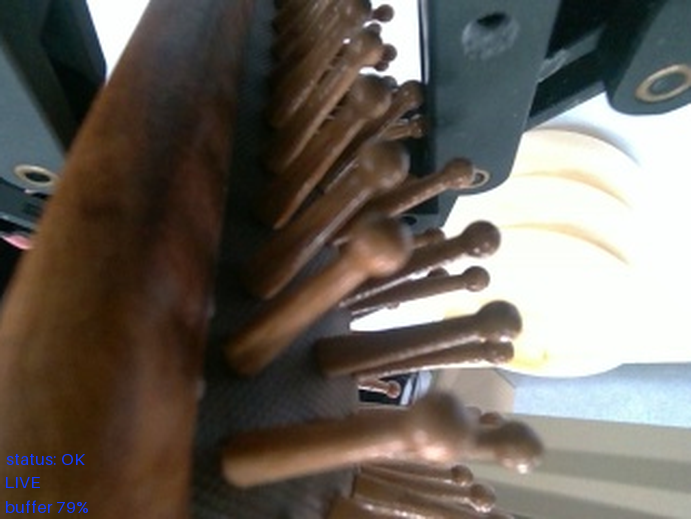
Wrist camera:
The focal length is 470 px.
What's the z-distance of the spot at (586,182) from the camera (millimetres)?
approximately 223 mm
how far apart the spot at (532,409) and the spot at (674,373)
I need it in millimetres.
approximately 453 mm
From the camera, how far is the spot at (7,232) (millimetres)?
approximately 313 mm
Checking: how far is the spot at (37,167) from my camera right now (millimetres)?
approximately 70 mm
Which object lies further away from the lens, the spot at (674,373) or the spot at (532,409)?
the spot at (532,409)
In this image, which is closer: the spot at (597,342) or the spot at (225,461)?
the spot at (225,461)
